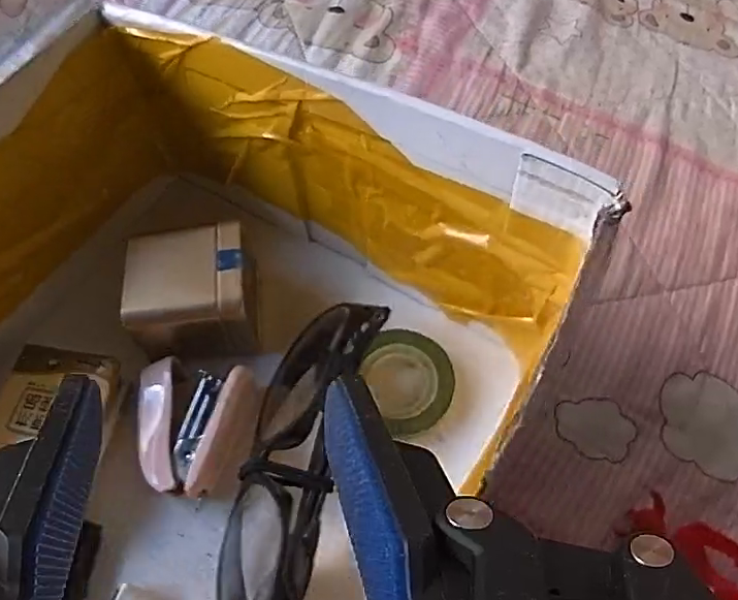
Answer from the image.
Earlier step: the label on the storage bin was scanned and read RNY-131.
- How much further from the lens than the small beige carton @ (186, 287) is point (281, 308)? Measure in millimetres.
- 44 millimetres
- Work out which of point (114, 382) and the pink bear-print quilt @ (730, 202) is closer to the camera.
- point (114, 382)
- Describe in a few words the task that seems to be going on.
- Picking up items from a box
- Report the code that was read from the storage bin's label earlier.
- RNY-131
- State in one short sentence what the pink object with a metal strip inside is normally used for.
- It is used to fasten sheets of paper together with staples.
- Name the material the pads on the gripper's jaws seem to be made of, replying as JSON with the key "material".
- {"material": "rubber"}
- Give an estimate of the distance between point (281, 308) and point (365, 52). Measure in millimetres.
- 189 millimetres
